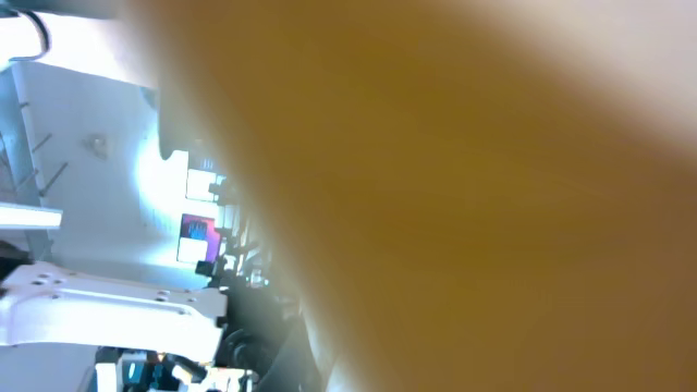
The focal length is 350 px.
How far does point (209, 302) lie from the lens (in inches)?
15.45

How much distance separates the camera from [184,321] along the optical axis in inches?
14.51

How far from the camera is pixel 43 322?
32.7cm

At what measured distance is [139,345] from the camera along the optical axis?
1.205ft

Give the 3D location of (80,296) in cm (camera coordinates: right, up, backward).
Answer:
(-25.7, -9.9, -33.8)

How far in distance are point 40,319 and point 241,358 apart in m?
0.189

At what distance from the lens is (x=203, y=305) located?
1.261ft

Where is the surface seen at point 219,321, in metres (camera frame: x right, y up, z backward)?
(-0.136, -0.138, -0.380)

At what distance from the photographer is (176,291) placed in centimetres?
39.0

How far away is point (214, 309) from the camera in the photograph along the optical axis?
0.385 metres

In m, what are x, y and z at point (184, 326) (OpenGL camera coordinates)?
(-0.169, -0.139, -0.369)

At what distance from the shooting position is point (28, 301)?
316mm

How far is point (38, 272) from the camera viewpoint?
341mm
